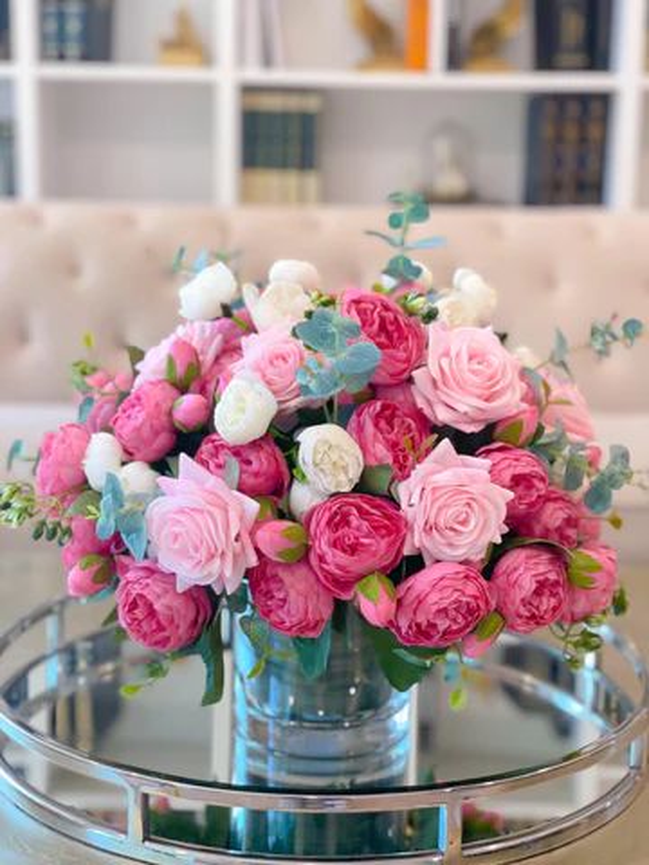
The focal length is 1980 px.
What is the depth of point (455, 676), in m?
1.626
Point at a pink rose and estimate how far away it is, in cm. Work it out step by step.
Location: (202, 528)
Edge pixels: (181, 455), (229, 591)
Size in pixels = √((229 − 181)² + (591 − 455)²) = 144 px
True size ≈ 10.1 cm
Distance from the camera = focal length × true size / size in pixels = 1980 × 10.1 / 144 = 138.9 cm
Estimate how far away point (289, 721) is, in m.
1.483
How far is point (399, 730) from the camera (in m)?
1.497
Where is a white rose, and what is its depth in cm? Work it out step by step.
Location: (244, 409)
Edge pixels: (229, 444), (256, 379)
Size in pixels = √((256 − 229)² + (444 − 379)²) = 70 px
True size ≈ 4.9 cm
Distance from the camera = focal length × true size / size in pixels = 1980 × 4.9 / 70 = 138.6 cm
